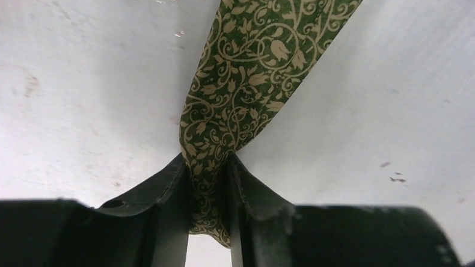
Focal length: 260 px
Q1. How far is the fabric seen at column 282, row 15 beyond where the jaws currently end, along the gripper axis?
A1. about 1 cm

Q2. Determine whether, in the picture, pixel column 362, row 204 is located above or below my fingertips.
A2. below

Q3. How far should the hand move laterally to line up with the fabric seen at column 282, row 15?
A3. 3 cm to the right

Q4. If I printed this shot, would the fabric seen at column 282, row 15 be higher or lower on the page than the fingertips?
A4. higher

